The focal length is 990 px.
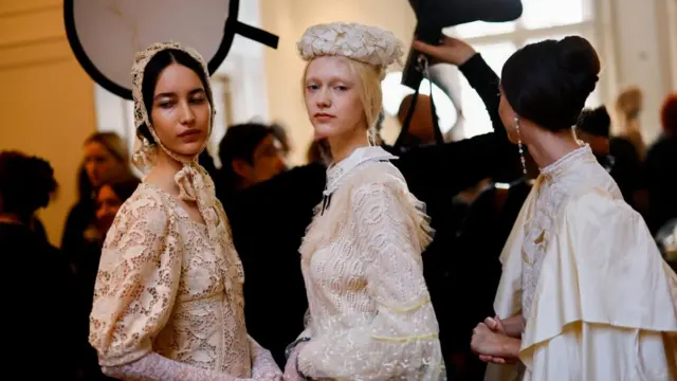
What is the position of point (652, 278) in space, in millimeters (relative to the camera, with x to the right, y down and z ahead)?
(685, 193, 2152)

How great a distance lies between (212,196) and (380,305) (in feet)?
1.72

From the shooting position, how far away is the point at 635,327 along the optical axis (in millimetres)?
2129

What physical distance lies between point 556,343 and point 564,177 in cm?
38

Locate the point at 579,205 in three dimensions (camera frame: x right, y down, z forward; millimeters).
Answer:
(533, 34, 2184)

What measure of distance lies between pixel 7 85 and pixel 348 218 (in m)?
3.05

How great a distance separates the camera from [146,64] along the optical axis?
228 cm

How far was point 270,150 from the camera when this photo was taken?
369 cm

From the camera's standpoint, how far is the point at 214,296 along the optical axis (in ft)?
7.44

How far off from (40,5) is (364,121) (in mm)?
2829

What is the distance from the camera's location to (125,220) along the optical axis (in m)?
2.15

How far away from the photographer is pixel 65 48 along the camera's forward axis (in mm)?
4695

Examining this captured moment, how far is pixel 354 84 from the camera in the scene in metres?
2.30

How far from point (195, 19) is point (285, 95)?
136cm

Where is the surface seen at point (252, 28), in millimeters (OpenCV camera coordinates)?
(-272, -512, 3107)

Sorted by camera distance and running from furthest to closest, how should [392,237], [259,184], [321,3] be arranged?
[321,3] → [259,184] → [392,237]

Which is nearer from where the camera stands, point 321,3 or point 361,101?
point 361,101

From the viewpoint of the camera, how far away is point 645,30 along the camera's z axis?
6047mm

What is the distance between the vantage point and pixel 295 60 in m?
4.10

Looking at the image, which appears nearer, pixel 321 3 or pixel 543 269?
pixel 543 269

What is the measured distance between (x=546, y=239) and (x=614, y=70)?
4.04 m

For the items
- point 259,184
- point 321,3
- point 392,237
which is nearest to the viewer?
point 392,237

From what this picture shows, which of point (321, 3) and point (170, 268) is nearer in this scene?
point (170, 268)
